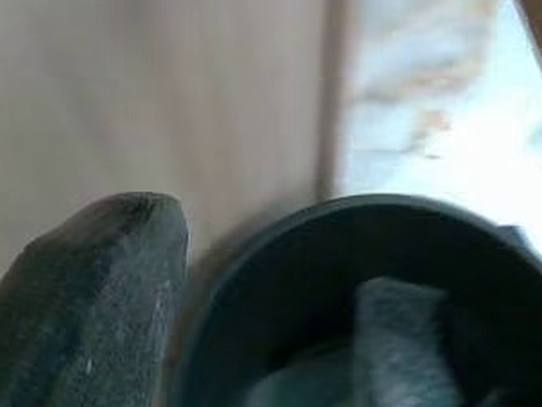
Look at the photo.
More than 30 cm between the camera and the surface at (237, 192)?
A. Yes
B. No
A
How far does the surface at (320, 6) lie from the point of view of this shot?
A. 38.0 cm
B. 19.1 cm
A
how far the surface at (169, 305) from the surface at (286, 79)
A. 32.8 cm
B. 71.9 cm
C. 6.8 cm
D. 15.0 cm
A
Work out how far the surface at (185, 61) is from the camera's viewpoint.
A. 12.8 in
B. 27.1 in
A
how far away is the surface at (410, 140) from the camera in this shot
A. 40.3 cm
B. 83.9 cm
B
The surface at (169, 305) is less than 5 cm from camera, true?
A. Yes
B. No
B
